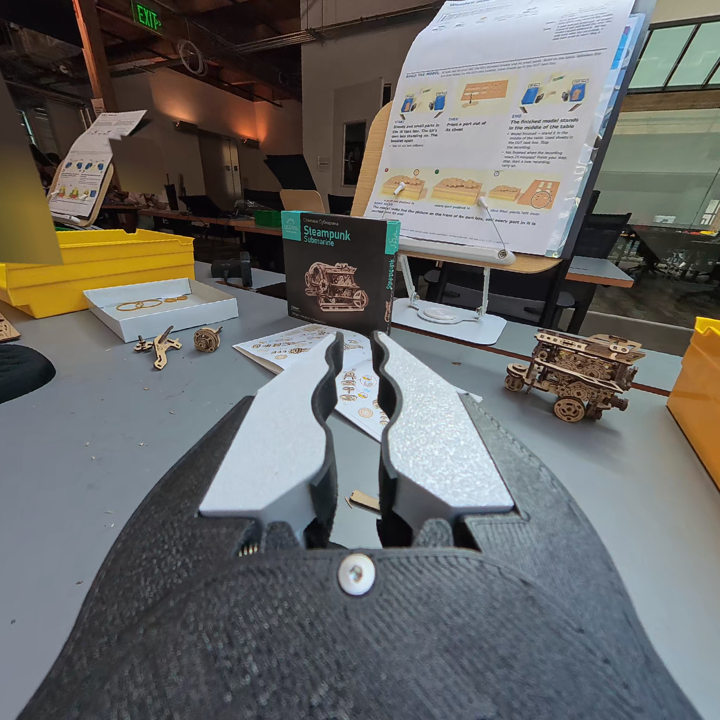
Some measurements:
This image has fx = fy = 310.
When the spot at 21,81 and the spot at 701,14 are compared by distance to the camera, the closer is the spot at 701,14.
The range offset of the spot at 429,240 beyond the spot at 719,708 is 32.8cm.
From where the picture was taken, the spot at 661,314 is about 347.6cm away.
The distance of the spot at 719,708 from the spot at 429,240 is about 47.2cm.
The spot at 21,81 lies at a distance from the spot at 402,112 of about 797.8cm.
